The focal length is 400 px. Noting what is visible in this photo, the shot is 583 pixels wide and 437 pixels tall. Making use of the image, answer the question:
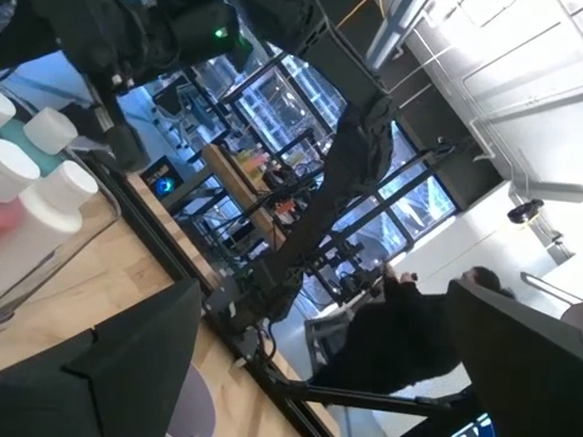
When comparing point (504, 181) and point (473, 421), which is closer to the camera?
point (473, 421)

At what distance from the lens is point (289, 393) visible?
68.5cm

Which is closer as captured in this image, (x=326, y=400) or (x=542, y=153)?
(x=326, y=400)

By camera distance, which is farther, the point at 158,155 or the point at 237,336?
the point at 158,155

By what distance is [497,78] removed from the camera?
12.502ft

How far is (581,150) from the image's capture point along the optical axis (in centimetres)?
345.4

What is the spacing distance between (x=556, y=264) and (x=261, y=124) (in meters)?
3.65

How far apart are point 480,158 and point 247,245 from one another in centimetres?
331.4

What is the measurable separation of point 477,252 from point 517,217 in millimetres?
594

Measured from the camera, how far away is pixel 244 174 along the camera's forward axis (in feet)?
7.19

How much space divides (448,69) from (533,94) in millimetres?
1139

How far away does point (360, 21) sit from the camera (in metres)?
4.51

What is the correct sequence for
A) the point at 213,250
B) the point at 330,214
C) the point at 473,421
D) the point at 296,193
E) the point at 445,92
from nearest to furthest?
the point at 330,214 → the point at 473,421 → the point at 296,193 → the point at 213,250 → the point at 445,92

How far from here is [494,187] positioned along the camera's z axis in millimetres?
4821

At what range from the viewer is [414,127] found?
4.80 meters

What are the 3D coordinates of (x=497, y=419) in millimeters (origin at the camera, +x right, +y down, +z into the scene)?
(45, 43, 85)

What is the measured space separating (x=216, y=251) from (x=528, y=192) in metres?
3.65

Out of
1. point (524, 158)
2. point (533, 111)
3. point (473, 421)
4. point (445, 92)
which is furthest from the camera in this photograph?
point (445, 92)

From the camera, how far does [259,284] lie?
2.252ft

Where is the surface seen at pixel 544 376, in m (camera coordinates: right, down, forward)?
(0.046, 0.029, 0.072)

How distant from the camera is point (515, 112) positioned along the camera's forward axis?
3.91m

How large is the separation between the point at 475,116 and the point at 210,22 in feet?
15.96

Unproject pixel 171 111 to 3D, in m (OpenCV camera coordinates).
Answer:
(-1.305, -1.171, 4.380)
